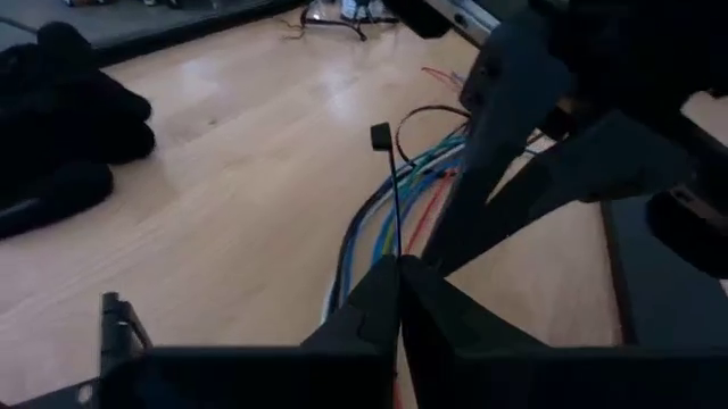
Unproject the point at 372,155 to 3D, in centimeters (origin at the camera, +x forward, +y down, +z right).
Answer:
(27.7, -3.9, 0.5)

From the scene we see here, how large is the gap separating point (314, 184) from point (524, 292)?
142 mm

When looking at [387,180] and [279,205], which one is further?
[387,180]

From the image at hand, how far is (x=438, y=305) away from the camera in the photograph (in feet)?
0.24

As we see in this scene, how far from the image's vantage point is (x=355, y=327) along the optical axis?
6.4 centimetres

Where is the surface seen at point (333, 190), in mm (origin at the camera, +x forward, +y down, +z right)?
(243, -11, -21)

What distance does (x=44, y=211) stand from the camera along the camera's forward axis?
0.20 meters

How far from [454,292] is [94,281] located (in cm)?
17.9

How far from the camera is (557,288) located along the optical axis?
195mm

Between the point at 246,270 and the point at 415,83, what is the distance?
0.28 meters

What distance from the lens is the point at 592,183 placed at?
0.379ft

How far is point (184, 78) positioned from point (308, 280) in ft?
0.89

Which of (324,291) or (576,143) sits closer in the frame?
(576,143)

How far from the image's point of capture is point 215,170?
9.73 inches

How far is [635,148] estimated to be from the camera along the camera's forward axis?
0.11m

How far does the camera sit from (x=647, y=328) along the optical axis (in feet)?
0.57

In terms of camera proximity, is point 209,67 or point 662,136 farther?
point 209,67
